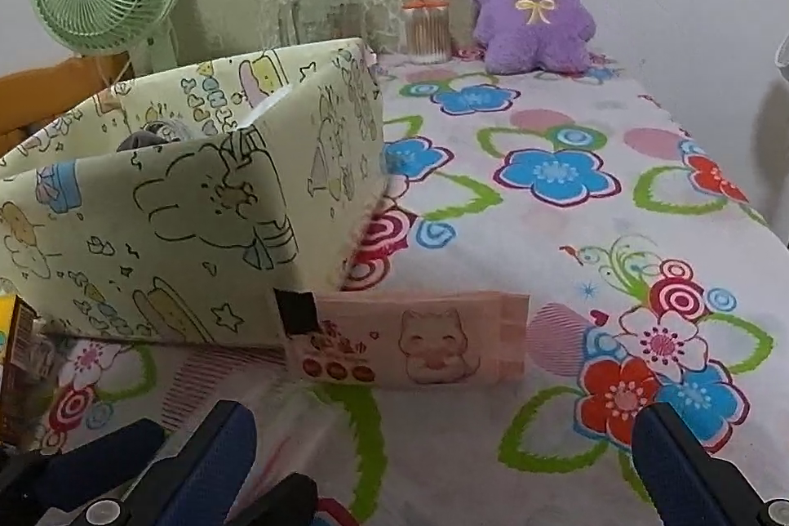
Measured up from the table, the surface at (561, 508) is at 0 millimetres.
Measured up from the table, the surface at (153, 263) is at 52 millimetres.
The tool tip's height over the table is 40 millimetres.
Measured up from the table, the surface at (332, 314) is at 33 millimetres.
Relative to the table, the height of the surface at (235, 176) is 85 millimetres.
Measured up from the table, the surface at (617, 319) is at 0 millimetres.
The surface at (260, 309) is 29 millimetres above the table.
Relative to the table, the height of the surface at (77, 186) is 91 millimetres.
